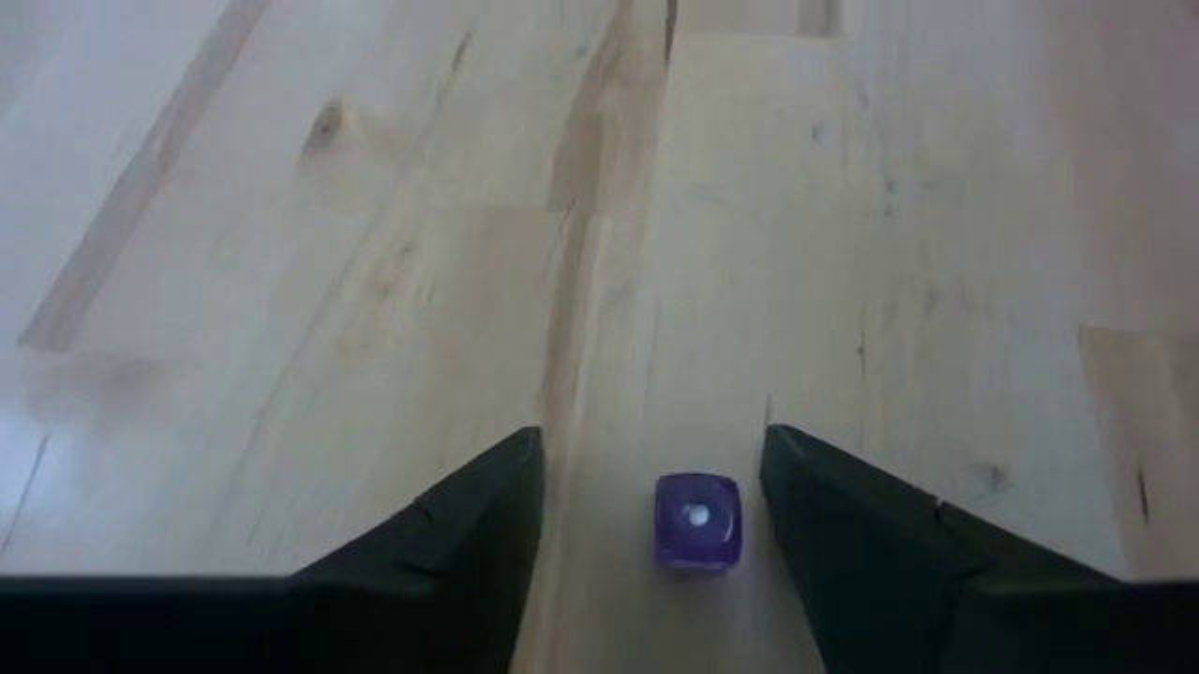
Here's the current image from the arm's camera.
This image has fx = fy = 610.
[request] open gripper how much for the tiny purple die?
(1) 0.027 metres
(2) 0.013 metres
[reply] 2
